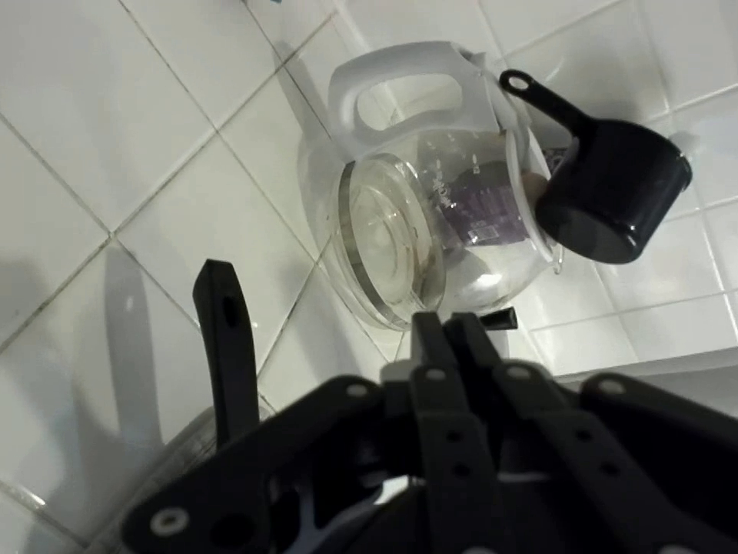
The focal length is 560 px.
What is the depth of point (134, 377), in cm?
27.1
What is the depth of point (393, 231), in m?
0.50
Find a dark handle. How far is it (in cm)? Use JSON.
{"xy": [519, 83], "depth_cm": 36.9}
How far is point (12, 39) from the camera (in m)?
0.26
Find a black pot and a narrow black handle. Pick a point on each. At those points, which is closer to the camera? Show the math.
Black pot: at (622, 175), depth ≈ 34.2 cm
Narrow black handle: at (218, 298), depth ≈ 24.8 cm
Depths: 24.8 < 34.2
Closer: narrow black handle
